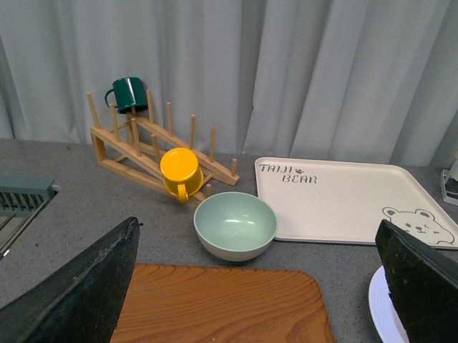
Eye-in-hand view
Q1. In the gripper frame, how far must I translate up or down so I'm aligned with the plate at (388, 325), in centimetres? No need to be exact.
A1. down by 27 cm

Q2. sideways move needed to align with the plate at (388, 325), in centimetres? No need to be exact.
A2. right by 19 cm

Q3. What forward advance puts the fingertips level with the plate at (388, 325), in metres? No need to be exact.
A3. 0.13 m

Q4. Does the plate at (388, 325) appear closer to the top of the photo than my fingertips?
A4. no

